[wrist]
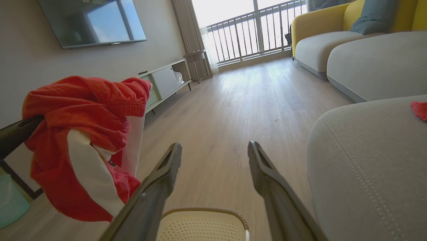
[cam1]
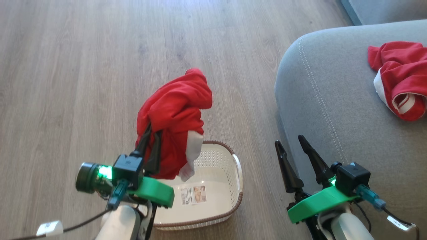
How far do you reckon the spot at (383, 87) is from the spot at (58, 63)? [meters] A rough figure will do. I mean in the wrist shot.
around 2.1 m
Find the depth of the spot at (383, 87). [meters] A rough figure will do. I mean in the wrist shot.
around 0.7 m
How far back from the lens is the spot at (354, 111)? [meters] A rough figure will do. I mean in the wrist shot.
around 0.4 m
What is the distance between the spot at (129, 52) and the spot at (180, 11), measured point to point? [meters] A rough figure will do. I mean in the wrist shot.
around 1.7 m
